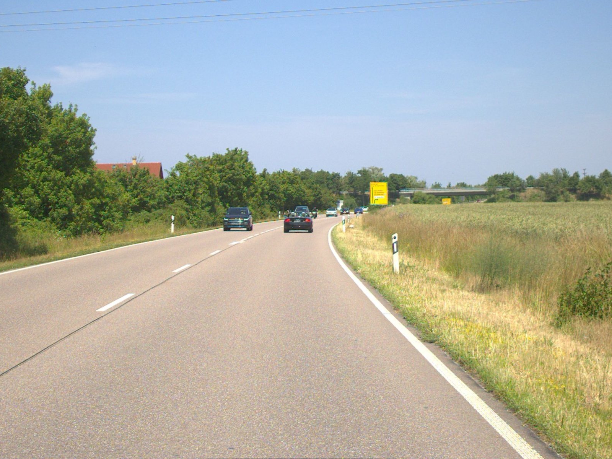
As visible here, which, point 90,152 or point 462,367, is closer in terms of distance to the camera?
point 462,367

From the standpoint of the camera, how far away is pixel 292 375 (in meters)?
12.0

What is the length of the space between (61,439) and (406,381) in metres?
3.91

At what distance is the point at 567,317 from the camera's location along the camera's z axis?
18415 millimetres

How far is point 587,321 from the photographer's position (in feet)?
57.7

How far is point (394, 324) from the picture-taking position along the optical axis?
1742 cm

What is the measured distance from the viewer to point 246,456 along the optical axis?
8.10 meters

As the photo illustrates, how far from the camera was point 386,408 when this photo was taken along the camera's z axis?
10.1 m

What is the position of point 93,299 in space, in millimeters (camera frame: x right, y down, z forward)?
(-3577, 1165, 21970)

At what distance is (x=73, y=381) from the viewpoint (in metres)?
11.6

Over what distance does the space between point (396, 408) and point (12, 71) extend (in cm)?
3462

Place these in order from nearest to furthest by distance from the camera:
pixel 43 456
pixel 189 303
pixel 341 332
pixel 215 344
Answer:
pixel 43 456 → pixel 215 344 → pixel 341 332 → pixel 189 303

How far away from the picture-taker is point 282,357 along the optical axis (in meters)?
13.5

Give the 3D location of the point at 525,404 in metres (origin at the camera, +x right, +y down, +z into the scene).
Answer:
(1.65, 1.31, 9.90)

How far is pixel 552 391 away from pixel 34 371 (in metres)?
4.81

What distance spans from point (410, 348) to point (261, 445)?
20.6 ft

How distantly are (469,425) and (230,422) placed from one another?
1718 millimetres

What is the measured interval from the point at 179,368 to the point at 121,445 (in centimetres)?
405

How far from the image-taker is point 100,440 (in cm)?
869

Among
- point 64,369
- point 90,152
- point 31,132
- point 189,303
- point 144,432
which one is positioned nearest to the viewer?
point 144,432

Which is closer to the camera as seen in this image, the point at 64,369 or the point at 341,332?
the point at 64,369

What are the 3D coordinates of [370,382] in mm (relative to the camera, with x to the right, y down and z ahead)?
(576, 1351, 11665)

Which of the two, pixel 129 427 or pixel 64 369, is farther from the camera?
pixel 64 369
